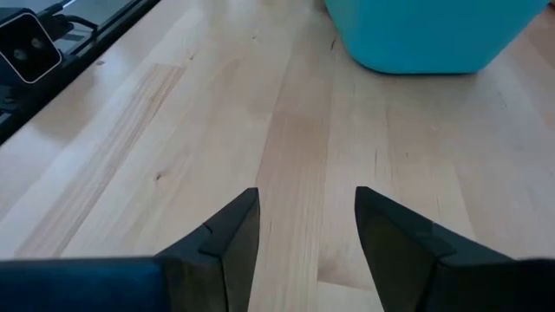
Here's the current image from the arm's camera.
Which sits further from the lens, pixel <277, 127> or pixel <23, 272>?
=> Pixel <277, 127>
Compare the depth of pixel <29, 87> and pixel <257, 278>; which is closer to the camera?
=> Pixel <257, 278>
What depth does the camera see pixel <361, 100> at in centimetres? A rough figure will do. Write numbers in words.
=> Twenty-six centimetres
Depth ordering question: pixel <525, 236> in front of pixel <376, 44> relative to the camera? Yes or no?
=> Yes
